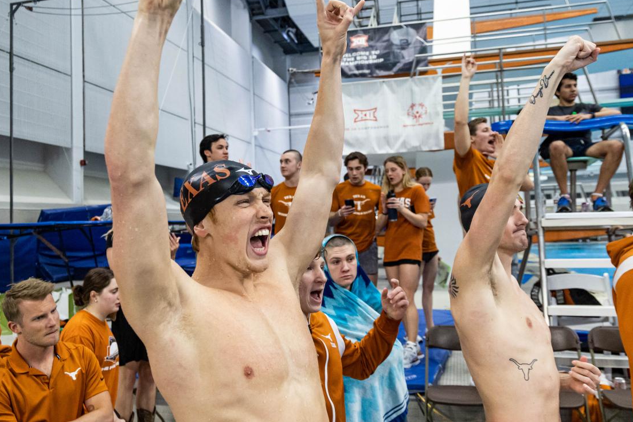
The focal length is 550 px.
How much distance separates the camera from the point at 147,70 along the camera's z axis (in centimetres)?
117

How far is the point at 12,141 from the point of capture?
810cm

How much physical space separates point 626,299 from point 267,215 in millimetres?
1628

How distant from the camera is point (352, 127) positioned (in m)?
9.34

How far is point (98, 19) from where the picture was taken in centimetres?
1038

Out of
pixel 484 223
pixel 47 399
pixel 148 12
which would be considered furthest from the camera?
pixel 47 399

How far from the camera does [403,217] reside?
17.1 feet

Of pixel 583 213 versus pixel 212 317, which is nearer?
pixel 212 317

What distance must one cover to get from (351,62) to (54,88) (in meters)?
5.22

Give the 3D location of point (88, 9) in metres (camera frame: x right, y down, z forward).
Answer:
(-4.20, -3.72, 10.08)

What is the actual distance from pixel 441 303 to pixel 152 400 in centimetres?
568

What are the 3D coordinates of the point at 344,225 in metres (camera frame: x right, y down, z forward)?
(0.28, 0.13, 5.39)

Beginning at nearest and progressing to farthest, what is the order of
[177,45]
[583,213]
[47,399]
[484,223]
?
[484,223], [47,399], [583,213], [177,45]

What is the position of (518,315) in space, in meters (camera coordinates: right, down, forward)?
(0.77, 0.40, 2.07)

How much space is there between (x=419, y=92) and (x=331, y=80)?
746 centimetres

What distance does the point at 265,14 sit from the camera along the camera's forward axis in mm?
19497

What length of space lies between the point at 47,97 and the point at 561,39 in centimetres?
1066

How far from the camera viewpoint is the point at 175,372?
4.26 feet

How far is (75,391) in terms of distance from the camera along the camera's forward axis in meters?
2.67

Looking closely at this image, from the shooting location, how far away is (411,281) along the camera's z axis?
204 inches

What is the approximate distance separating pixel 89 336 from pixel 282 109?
67.0 ft

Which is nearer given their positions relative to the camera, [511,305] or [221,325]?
[221,325]

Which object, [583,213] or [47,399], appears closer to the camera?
[47,399]
